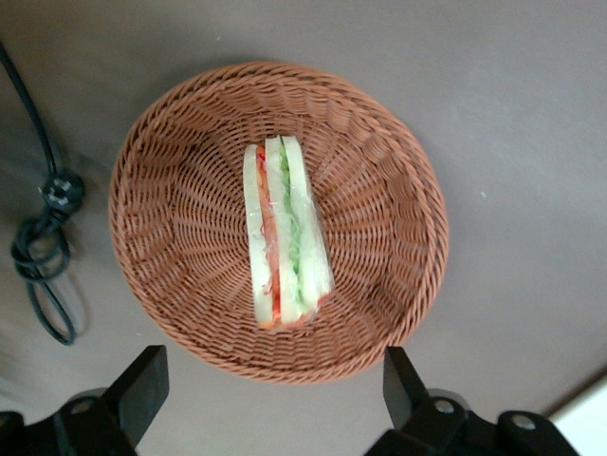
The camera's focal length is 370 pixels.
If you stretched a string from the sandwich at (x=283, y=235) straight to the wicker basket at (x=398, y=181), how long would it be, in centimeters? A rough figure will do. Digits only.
11
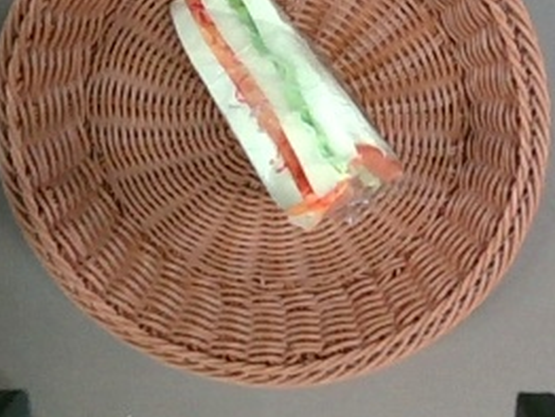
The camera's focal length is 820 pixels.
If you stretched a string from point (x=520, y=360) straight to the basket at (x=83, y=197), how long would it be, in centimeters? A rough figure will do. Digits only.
29
